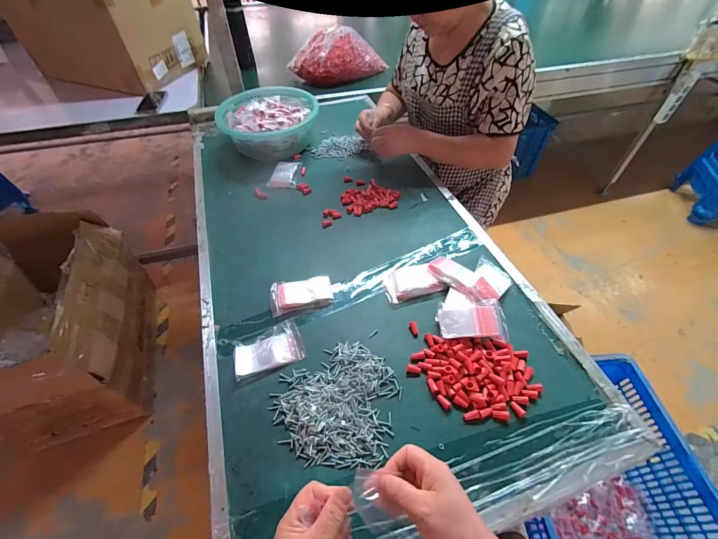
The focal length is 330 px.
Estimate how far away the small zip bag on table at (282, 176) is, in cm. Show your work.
Edge pixels: (267, 183), (296, 183)
True span ≈ 7.8 cm
Span in pixels = 296 - 267 = 29 px
Depth = focal length · true span / span in pixels = 330 · 7.8 / 29 = 88.8 cm
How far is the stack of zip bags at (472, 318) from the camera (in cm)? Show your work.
Edge pixels: (437, 320), (505, 320)
True span ≈ 11.8 cm
Span in pixels = 505 - 437 = 68 px
Depth = focal length · true span / span in pixels = 330 · 11.8 / 68 = 57.3 cm
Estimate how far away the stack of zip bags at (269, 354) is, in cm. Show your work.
Edge pixels: (233, 361), (301, 339)
True span ≈ 11.9 cm
Span in pixels = √((301 - 233)² + (361 - 339)²) = 71 px
Depth = focal length · true span / span in pixels = 330 · 11.9 / 71 = 55.3 cm
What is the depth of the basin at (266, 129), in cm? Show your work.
Edge pixels: (214, 118), (317, 118)
True span ≈ 30.2 cm
Span in pixels = 317 - 214 = 103 px
Depth = focal length · true span / span in pixels = 330 · 30.2 / 103 = 96.8 cm
